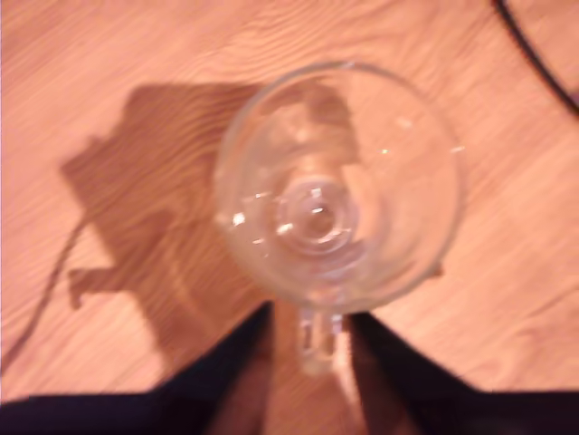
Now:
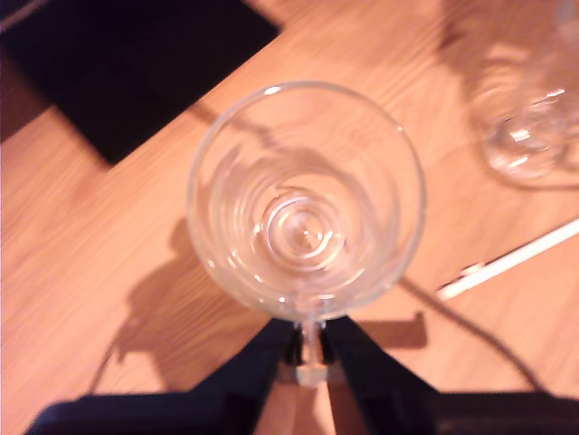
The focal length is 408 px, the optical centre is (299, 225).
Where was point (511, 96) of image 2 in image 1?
out of view
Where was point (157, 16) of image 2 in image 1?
out of view
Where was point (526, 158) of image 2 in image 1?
out of view
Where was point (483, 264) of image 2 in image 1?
out of view
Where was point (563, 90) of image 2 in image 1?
out of view
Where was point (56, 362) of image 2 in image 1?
[112, 72]
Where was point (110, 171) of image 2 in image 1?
out of view
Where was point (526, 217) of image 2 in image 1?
out of view
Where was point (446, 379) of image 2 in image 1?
[558, 184]
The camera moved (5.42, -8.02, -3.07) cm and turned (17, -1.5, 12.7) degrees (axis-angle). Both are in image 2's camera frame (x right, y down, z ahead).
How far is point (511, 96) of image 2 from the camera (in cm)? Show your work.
In image 1: out of view, so can't triangulate
Estimated depth ≈ 31.4 cm
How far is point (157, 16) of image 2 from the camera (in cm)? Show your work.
In image 1: out of view, so can't triangulate
Estimated depth ≈ 36.1 cm
